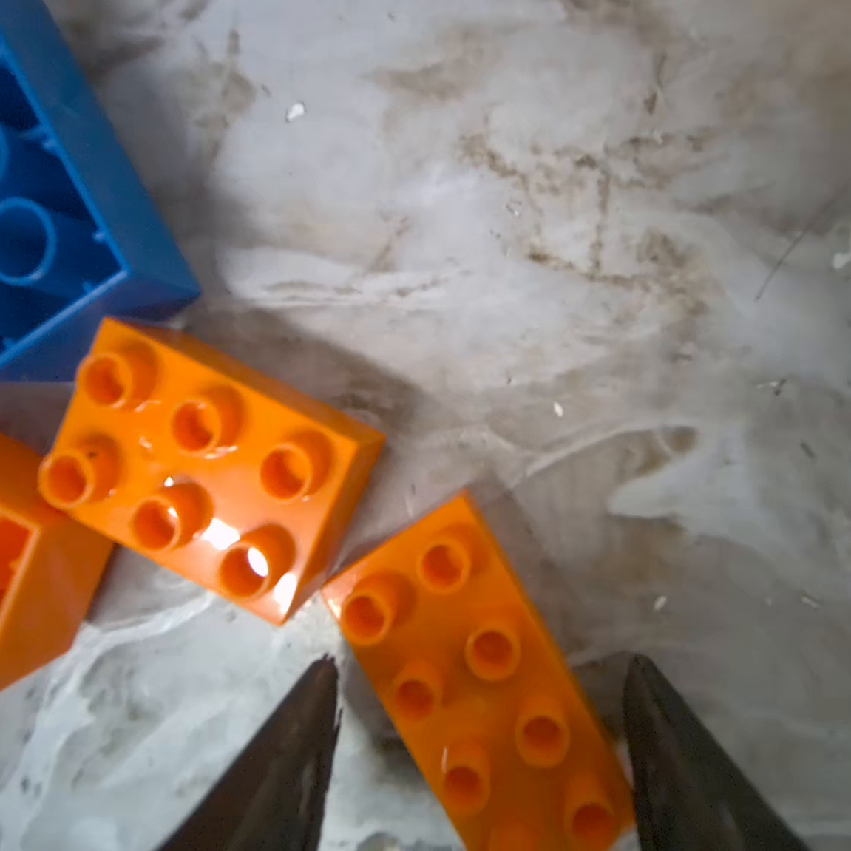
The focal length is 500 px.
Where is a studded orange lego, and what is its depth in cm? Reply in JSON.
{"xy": [441, 624], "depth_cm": 9.0}
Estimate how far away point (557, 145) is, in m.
0.096
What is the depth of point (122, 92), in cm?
10.2
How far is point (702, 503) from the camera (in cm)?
9.6
